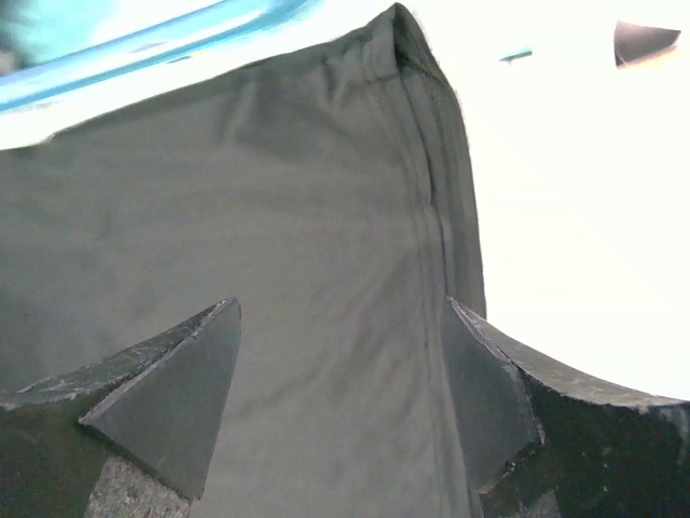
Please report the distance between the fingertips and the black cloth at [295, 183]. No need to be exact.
139 millimetres
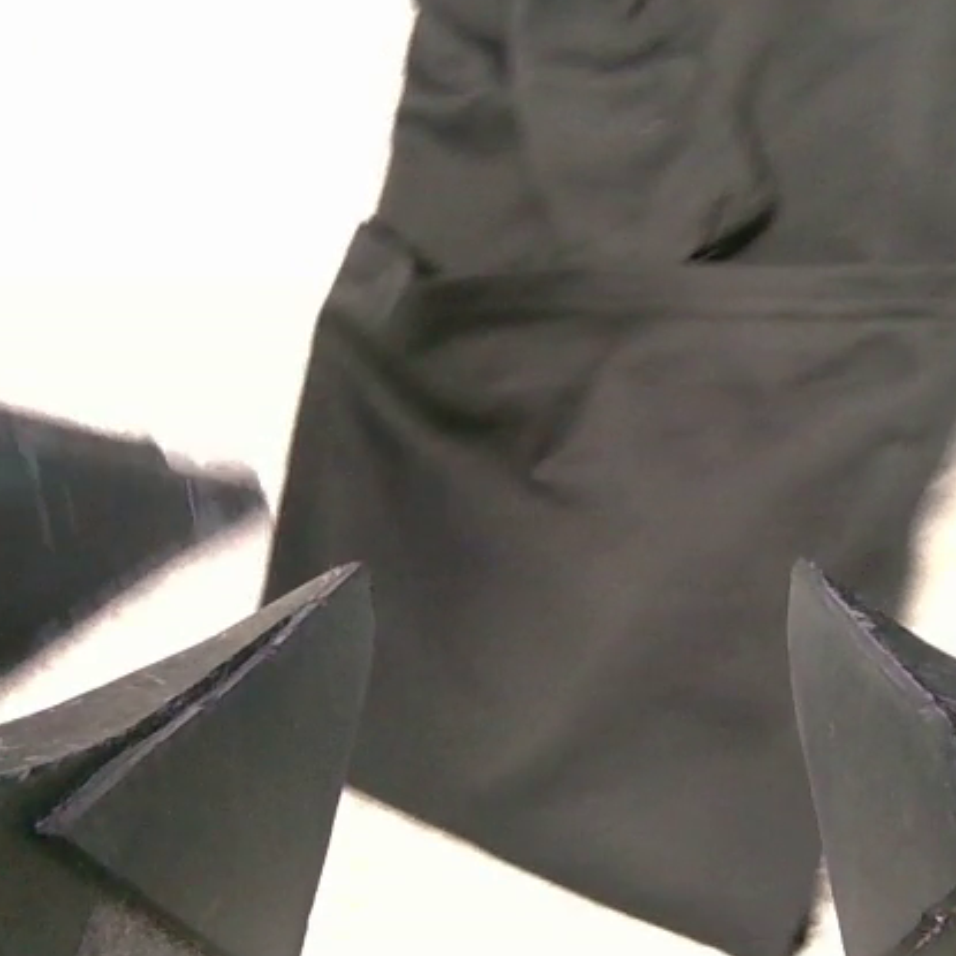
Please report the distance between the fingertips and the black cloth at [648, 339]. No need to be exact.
163 millimetres
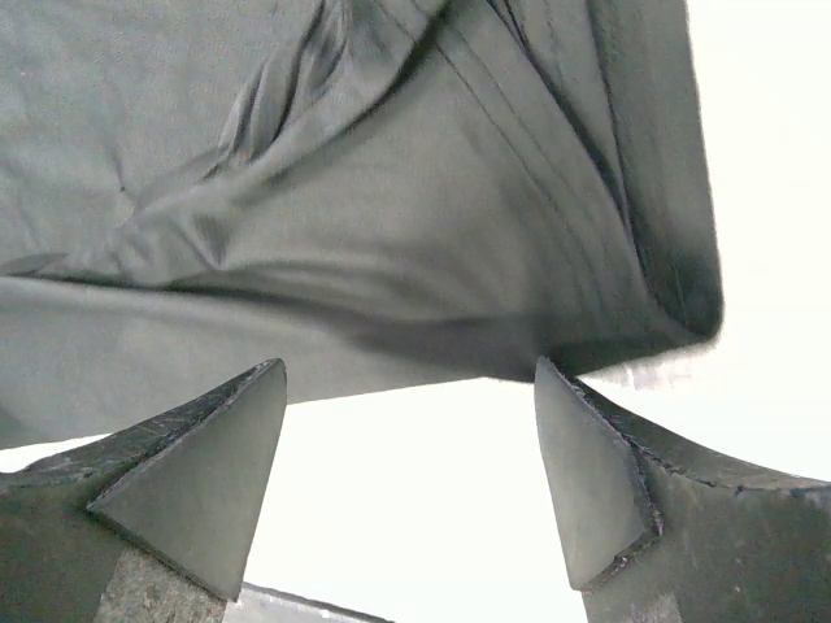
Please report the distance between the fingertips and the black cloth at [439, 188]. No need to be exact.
55 millimetres
